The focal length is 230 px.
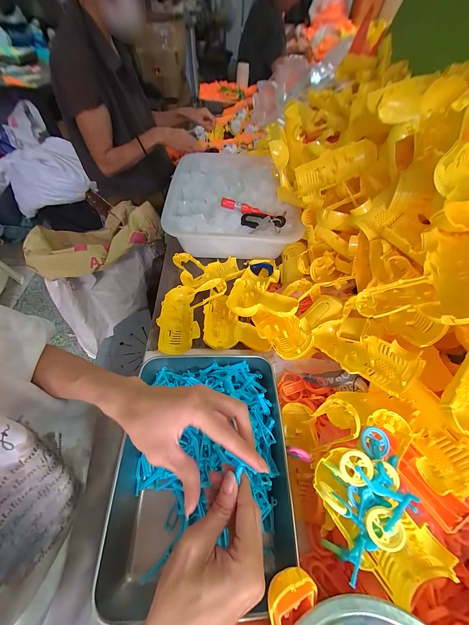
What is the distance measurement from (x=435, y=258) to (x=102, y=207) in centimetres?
109.8

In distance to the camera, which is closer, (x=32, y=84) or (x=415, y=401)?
(x=415, y=401)

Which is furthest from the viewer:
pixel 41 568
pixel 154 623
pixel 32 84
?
pixel 32 84

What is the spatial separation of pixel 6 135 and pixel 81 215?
474 mm

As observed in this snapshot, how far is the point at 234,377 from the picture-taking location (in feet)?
1.17

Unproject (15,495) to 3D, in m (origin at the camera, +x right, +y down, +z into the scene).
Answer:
(-0.241, 0.202, 0.255)

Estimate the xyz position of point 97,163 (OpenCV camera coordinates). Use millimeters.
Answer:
(-426, -463, 721)

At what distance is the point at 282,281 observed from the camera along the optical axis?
1.591 feet

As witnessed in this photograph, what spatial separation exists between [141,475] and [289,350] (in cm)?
25.9

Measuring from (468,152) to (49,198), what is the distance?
64.45 inches

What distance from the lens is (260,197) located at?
517mm

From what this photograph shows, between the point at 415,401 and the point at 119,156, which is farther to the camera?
the point at 119,156

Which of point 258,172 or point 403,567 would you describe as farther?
point 258,172

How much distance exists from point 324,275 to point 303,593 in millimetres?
420

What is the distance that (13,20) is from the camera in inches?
44.44

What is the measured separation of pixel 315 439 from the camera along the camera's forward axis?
0.981 feet

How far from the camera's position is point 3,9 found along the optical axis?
116.7 centimetres

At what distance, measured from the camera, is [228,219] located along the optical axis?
480mm

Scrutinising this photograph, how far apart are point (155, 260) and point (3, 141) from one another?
48.95 inches

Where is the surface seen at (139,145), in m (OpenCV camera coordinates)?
(-0.270, -0.476, 0.663)

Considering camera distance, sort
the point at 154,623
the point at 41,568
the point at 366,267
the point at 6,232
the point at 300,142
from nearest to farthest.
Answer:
the point at 154,623
the point at 41,568
the point at 366,267
the point at 300,142
the point at 6,232

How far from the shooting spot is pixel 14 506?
25.7 cm

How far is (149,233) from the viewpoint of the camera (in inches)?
28.46
